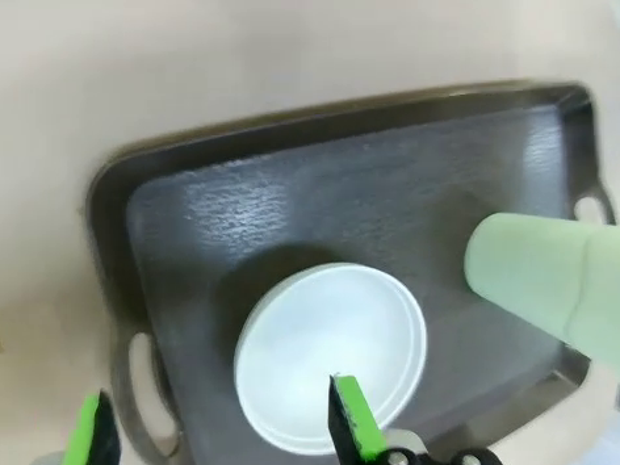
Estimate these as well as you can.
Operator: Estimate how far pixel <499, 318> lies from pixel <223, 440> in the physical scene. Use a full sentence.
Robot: The Euclidean distance from pixel <223, 440> to pixel <499, 318> measures 236 mm.
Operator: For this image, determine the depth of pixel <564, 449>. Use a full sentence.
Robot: Pixel <564, 449> lies at roughly 469 mm from the camera.
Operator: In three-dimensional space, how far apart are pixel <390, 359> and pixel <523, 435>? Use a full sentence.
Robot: A string stretched from pixel <390, 359> to pixel <523, 435> would measure 256 mm.
